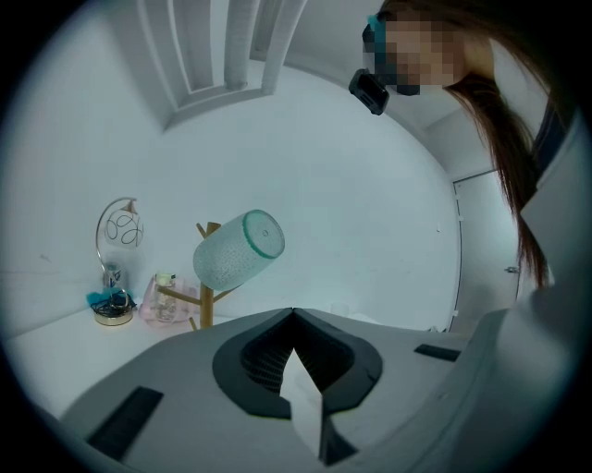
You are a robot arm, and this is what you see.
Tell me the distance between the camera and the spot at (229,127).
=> 56.0 centimeters.
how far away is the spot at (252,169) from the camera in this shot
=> 58.1 centimeters.
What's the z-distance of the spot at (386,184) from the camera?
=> 83.8 centimeters.
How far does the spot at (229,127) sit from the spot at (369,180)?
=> 85.2 centimeters.
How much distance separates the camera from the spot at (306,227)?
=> 63.6 centimeters.
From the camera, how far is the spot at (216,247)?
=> 12.6 centimeters.
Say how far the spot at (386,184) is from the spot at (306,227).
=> 68.9 centimeters.
